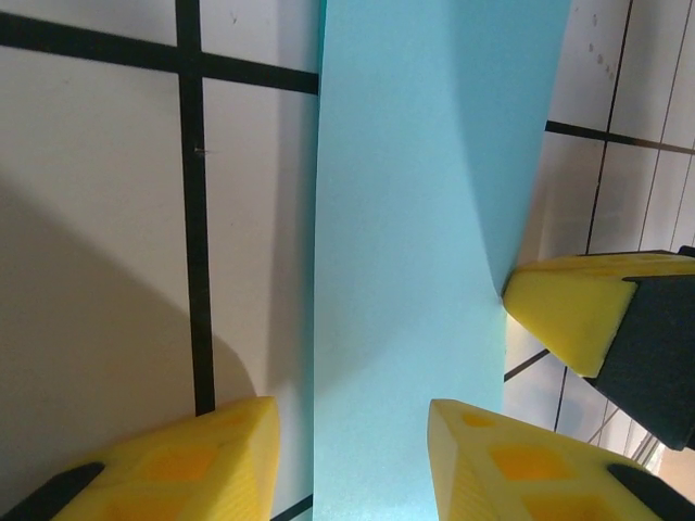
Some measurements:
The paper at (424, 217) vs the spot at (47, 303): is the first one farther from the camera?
Yes.
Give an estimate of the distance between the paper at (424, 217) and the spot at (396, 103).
0.031 metres.
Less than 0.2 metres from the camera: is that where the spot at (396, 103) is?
Yes.
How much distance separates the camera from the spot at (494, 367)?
0.166 metres.
